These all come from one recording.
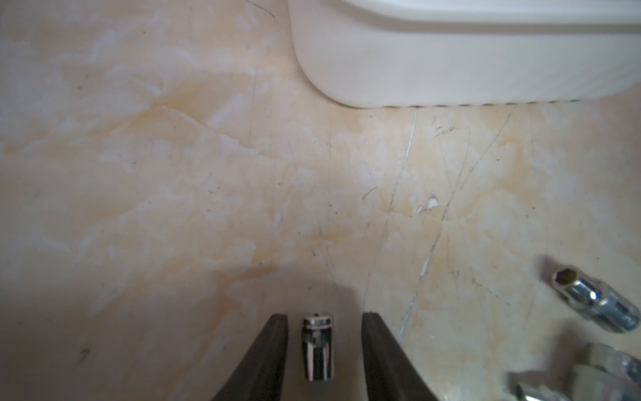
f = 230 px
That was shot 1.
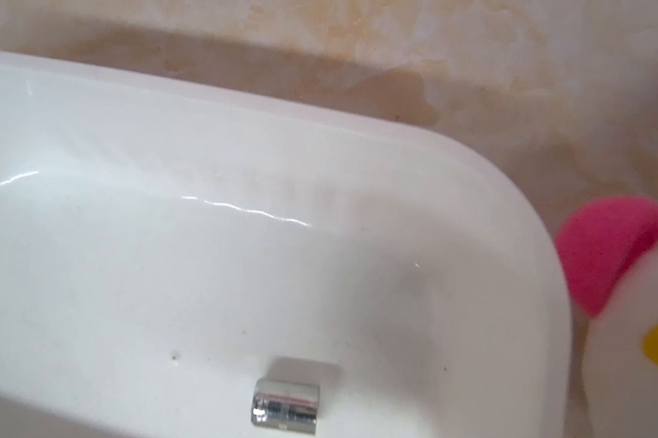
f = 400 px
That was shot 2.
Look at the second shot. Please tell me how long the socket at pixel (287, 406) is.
1.0 inches.
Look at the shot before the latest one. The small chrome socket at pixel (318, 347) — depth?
3.6 inches.
